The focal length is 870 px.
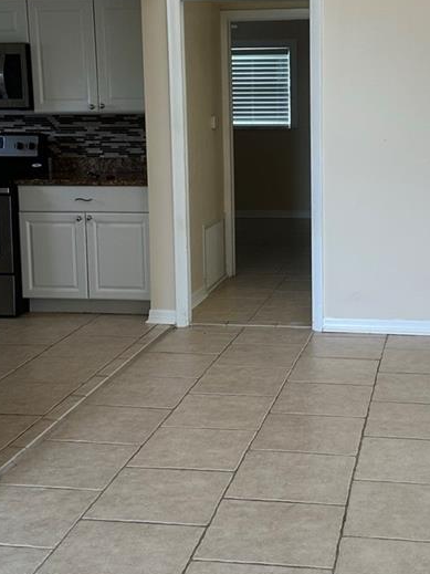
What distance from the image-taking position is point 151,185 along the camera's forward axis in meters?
5.18

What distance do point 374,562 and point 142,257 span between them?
320cm

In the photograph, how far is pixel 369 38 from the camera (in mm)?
4611

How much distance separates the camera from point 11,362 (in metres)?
4.75

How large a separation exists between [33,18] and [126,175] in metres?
1.14

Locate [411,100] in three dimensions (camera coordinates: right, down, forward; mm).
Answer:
(1070, -1017, 4617)

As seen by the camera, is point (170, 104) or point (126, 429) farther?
point (170, 104)

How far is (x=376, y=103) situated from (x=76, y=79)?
1.93m

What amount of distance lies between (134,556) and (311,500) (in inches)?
25.2

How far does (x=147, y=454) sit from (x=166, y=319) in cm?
194

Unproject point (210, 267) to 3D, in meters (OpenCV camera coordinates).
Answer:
(-0.03, -0.14, 6.07)

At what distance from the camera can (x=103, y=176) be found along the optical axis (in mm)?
5820

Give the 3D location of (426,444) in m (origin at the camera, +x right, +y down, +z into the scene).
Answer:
(0.83, 0.61, 3.43)

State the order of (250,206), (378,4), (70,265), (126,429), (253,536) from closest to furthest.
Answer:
(253,536) < (126,429) < (378,4) < (70,265) < (250,206)

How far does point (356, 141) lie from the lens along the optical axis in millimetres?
4748

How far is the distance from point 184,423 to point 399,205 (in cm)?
182

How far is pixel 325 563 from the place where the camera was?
2613mm

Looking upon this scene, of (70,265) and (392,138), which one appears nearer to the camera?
(392,138)

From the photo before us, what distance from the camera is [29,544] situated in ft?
9.28

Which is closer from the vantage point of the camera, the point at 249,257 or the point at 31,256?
the point at 31,256

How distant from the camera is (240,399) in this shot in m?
4.02

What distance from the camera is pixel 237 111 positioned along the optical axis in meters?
9.08

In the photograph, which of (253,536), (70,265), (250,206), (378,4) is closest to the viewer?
(253,536)
